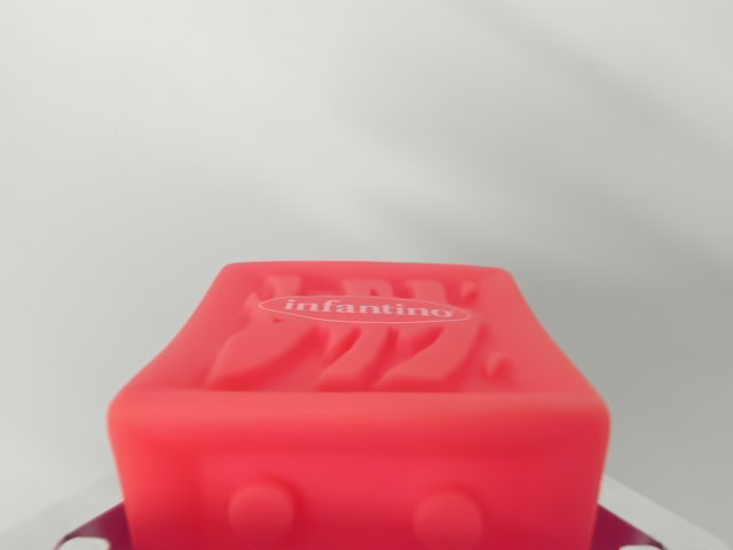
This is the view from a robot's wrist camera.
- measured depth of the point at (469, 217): 0.220 m
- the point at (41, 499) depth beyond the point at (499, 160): 0.039 m
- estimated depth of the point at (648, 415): 0.243 m
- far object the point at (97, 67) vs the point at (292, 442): the point at (97, 67)
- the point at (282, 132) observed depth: 0.212 m
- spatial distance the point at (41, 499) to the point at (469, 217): 0.219 m
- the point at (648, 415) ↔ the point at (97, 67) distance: 0.252 m
